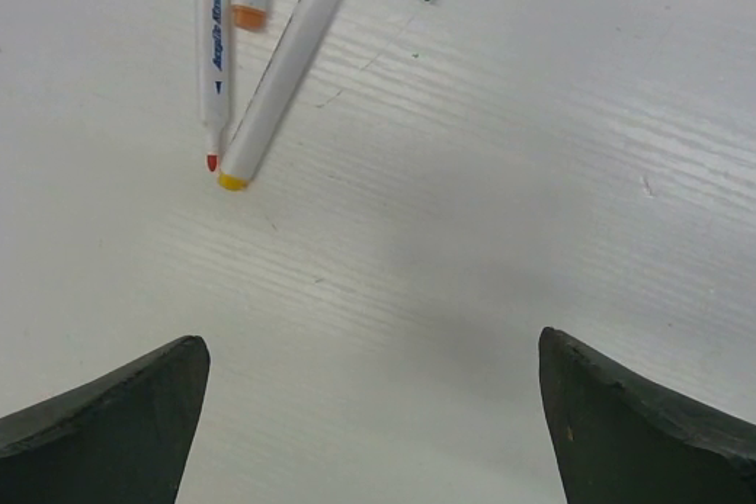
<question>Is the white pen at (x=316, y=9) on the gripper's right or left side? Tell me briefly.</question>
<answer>left</answer>
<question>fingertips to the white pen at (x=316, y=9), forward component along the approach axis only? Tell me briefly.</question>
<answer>13.2 centimeters or so.</answer>
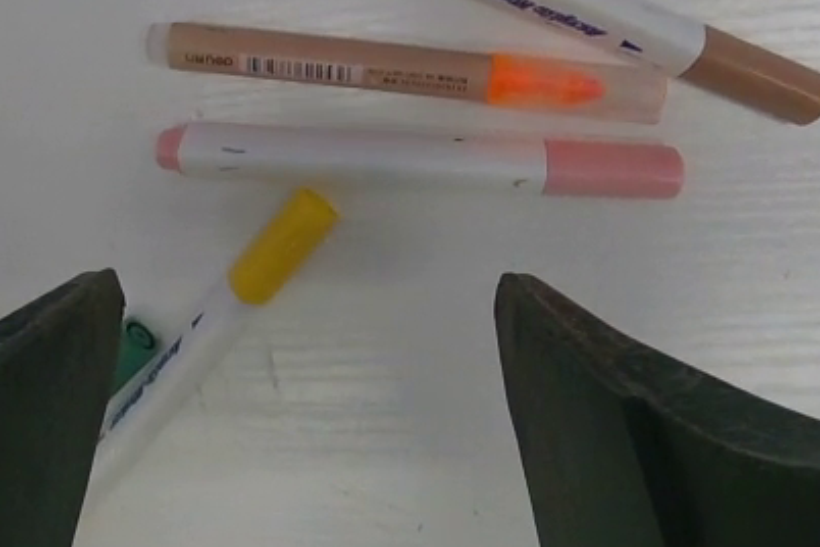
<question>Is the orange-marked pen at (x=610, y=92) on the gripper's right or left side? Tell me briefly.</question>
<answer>right</answer>
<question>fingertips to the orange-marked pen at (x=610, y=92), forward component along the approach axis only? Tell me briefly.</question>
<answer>4.9 centimeters or so.</answer>
